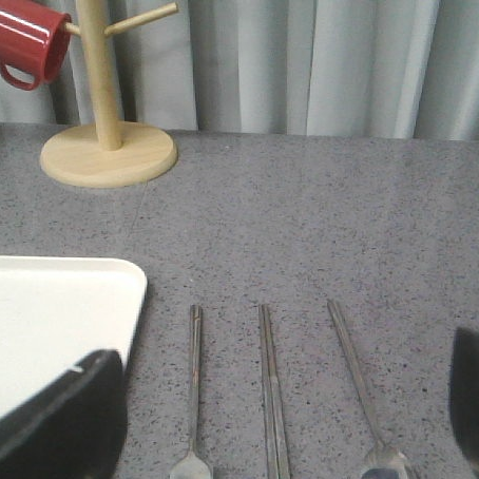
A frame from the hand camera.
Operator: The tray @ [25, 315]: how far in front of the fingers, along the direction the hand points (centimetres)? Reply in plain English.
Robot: Still 25 cm.
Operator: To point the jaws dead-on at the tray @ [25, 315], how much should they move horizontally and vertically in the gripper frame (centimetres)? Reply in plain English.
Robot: Move 20 cm left and 12 cm down.
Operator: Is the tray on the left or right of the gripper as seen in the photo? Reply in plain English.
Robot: My answer: left.
